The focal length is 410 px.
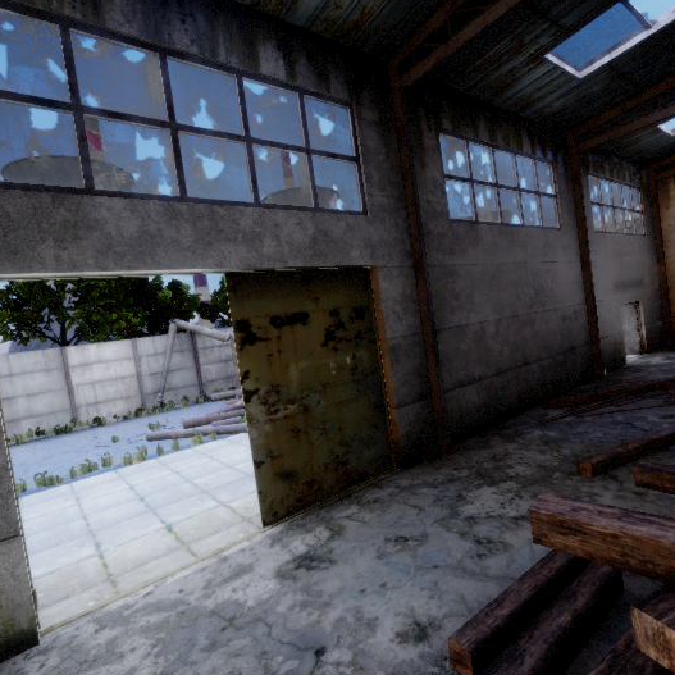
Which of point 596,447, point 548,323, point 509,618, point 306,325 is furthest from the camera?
point 548,323

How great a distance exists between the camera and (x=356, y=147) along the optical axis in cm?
758

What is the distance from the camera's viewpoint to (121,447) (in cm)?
1357

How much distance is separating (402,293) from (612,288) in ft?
35.7

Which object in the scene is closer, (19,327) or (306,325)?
(306,325)

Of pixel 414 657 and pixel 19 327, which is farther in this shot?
pixel 19 327

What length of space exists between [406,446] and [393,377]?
1360mm

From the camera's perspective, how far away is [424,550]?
5015mm

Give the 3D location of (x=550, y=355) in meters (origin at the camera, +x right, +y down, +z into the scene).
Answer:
(5.99, 0.51, 11.46)

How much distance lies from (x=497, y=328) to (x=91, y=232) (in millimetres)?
8532

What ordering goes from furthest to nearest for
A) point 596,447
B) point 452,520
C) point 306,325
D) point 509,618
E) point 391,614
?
point 596,447, point 306,325, point 452,520, point 391,614, point 509,618

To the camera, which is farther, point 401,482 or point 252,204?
point 401,482

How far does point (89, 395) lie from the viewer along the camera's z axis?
19.2 meters

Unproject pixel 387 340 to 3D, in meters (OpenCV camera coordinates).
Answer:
(0.94, 0.05, 7.66)

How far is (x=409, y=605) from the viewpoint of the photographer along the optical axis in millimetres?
4094

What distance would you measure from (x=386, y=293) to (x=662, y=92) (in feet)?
34.1

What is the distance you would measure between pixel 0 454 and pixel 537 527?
5.00m

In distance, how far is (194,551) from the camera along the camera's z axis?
6017mm

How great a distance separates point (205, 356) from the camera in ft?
73.6

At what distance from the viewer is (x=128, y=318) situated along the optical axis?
91.1 feet

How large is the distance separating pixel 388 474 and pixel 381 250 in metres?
4.20

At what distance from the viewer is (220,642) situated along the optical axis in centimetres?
397

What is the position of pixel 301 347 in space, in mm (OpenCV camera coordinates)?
(-590, 170, 6770)
